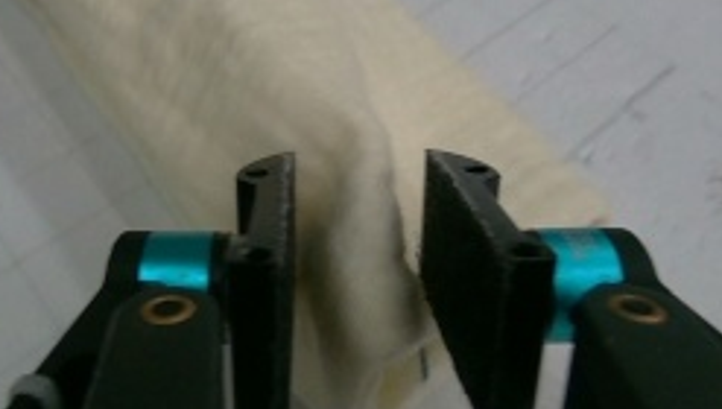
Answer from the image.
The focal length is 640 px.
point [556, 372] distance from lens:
11.7 cm
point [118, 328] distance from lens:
6.3 cm
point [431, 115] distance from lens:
15.5 cm
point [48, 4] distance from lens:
16.7 cm
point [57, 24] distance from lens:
16.6 cm
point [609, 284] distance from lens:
7.7 cm
